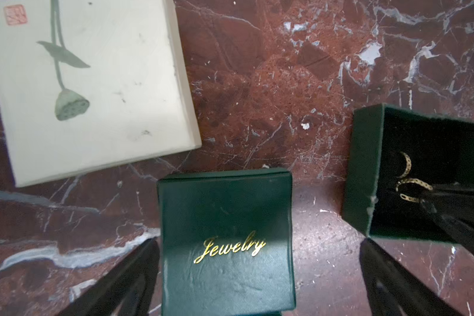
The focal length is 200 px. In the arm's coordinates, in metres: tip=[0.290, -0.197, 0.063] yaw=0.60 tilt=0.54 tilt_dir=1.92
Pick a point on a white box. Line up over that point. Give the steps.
White box: at (101, 84)
Spot straight below the gripper: (253, 223)
Offset right in the picture ~ -0.080 m
Offset up in the picture ~ 0.076 m
Picture right, in the arm's axes = (cos(yaw), sin(yaw)) = (cos(0.60), sin(0.60)) = (0.825, 0.565)
Picture up, in the arm's axes = (-sin(yaw), cos(yaw)) = (-0.565, 0.825)
Move = offset right * picture right + offset up * picture up = -0.080 * (0.825, 0.565) + 0.076 * (-0.565, 0.825) = (-0.109, 0.017) m
New position = tip + move = (0.290, -0.197) + (-0.109, 0.017) = (0.181, -0.180) m
Length of the move = sqrt((-0.109)**2 + 0.017**2) = 0.110 m
Lined up to begin with (within 0.02 m)? 0.110 >= 0.02, so no
